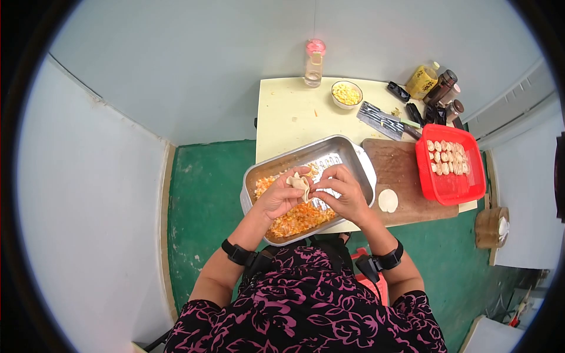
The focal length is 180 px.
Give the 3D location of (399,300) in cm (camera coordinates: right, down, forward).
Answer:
(19.4, 22.7, 23.5)

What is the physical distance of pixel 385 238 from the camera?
303 mm

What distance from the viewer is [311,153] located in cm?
58.6

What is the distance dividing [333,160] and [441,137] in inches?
18.60

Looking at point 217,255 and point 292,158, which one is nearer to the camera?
point 217,255

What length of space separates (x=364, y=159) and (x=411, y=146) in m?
0.234

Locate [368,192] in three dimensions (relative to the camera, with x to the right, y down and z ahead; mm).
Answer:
(222, 44, 514)

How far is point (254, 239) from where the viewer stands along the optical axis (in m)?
0.342

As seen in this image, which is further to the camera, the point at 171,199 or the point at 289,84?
the point at 171,199

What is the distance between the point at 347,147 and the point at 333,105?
192mm

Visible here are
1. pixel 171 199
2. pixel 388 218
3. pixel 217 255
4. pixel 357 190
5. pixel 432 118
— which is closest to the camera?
pixel 357 190

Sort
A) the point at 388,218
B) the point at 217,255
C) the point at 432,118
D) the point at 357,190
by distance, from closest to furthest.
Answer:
the point at 357,190 < the point at 217,255 < the point at 388,218 < the point at 432,118

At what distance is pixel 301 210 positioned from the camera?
0.514 meters

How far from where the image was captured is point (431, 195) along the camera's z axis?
0.454 m

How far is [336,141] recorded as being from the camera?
0.557 metres

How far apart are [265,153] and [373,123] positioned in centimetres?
40.5

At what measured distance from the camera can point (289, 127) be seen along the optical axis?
0.608 metres

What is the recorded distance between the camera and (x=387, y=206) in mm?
517

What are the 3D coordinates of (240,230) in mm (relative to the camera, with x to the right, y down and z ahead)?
(-108, 106, 342)

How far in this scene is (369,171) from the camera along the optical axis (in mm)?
503

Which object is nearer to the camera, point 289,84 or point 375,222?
point 375,222

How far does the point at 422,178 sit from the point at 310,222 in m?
0.403

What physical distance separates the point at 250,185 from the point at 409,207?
52.3 cm
